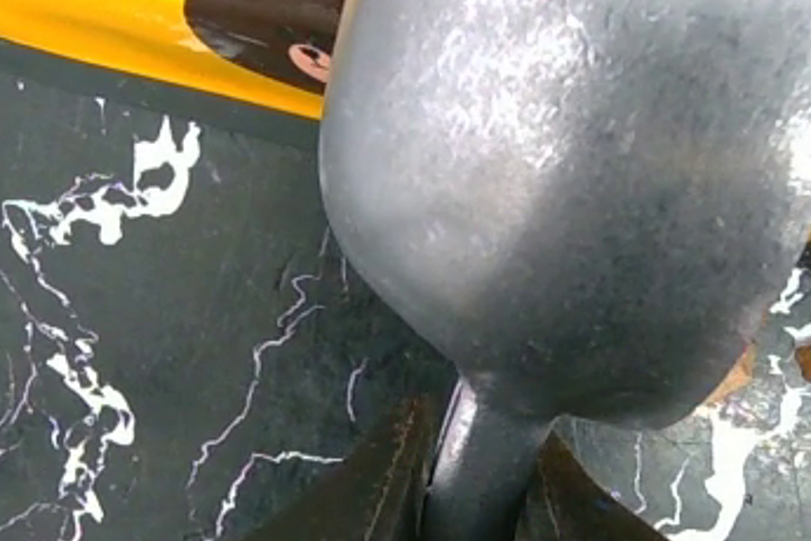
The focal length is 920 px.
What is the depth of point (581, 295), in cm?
9.3
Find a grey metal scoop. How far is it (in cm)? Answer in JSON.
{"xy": [617, 97], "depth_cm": 8.7}
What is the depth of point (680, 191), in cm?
8.9
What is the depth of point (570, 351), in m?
0.096
